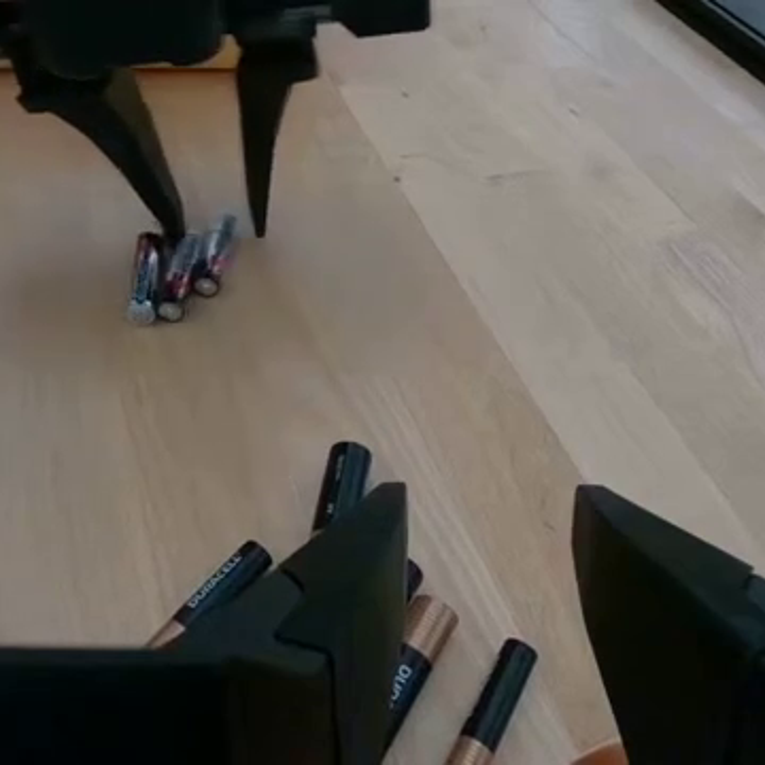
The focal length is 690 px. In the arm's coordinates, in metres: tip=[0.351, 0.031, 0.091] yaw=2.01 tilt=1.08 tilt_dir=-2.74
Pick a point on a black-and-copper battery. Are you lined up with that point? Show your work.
Black-and-copper battery: at (489, 721)
Where the gripper would land if lowered straight down: (439, 702)
Gap right in the image ≈ 0.013 m
Gap up in the image ≈ -0.006 m
Image right, in the arm's axes = (cos(yaw), sin(yaw)) = (cos(2.01), sin(2.01)) = (-0.425, 0.905)
Image up, in the arm's axes = (-sin(yaw), cos(yaw)) = (-0.905, -0.425)
Move = gap right · image right + gap up · image up = 0.013 · (-0.425, 0.905) + (-0.006) · (-0.905, -0.425) = (0.000, 0.014) m
Target = tip + move = (0.351, 0.031) + (0.000, 0.014) = (0.351, 0.045) m
Length of the move = √(0.000² + 0.014²) = 0.014 m
Lined up (within 0.02 m)? 0.014 < 0.02, so yes
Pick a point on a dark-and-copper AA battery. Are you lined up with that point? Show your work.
Dark-and-copper AA battery: at (432, 619)
Where the gripper would land if lowered straight down: (439, 702)
Gap right in the image ≈ -0.003 m
Gap up in the image ≈ 0.020 m
Image right, in the arm's axes = (cos(yaw), sin(yaw)) = (cos(2.01), sin(2.01)) = (-0.425, 0.905)
Image up, in the arm's axes = (-sin(yaw), cos(yaw)) = (-0.905, -0.425)
Move = gap right · image right + gap up · image up = -0.003 · (-0.425, 0.905) + 0.020 · (-0.905, -0.425) = (-0.017, -0.011) m
Target = tip + move = (0.351, 0.031) + (-0.017, -0.011) = (0.334, 0.020) m
Length of the move = √((-0.017)² + (-0.011)²) = 0.02025 m
Lined up (within 0.02 m)? 0.02025 ≥ 0.02, so no
